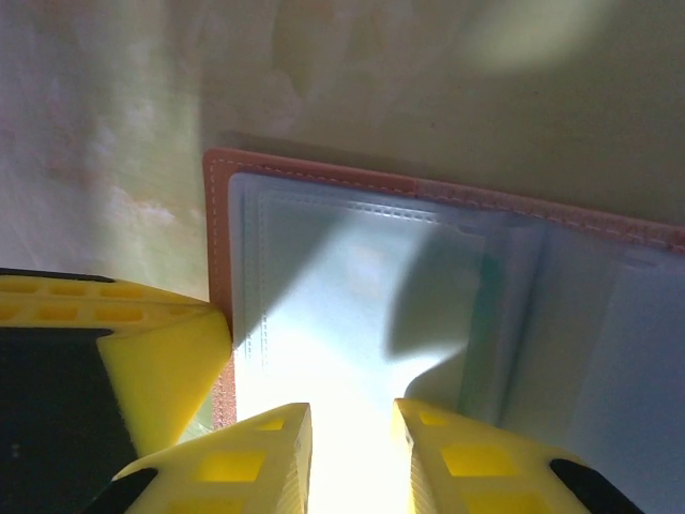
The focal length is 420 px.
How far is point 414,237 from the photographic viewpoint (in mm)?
84

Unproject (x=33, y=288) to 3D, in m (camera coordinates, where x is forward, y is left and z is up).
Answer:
(0.105, 0.079, -0.008)

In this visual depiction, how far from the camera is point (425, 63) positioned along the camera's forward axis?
80mm

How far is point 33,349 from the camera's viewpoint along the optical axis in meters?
0.077

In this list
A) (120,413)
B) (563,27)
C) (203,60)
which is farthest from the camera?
(203,60)

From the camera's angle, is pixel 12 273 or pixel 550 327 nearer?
pixel 550 327

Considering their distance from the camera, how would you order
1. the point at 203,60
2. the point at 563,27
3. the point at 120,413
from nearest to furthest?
the point at 563,27 < the point at 120,413 < the point at 203,60

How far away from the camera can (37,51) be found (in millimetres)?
149

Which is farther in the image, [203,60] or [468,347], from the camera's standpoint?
[203,60]

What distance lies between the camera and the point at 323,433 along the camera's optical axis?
0.114 m

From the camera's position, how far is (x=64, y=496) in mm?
84

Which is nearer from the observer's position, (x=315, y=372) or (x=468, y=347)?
(x=468, y=347)

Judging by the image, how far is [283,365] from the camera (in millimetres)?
114

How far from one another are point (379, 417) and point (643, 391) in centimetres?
5.6

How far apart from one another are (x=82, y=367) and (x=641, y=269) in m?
0.104

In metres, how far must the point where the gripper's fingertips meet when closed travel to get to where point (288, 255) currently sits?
0.041

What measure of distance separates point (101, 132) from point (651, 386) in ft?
0.546

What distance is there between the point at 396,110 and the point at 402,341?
49 millimetres

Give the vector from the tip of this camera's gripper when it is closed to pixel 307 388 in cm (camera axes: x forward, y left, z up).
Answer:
(1.9, 1.2, 0.1)

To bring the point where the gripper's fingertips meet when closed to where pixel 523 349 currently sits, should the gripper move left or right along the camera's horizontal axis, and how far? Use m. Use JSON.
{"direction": "right", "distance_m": 0.033}

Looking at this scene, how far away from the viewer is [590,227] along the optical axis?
71 mm

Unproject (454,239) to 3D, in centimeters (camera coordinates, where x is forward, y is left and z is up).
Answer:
(8.0, -2.1, 0.4)

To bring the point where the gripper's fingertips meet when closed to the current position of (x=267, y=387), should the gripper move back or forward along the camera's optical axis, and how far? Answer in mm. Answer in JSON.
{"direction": "forward", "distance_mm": 27}

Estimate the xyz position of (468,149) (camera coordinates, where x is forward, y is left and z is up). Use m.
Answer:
(0.080, -0.023, 0.021)

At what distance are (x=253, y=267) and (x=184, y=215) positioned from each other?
0.117 ft

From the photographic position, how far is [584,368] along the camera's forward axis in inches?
2.99

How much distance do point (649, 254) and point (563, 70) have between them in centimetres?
3.3
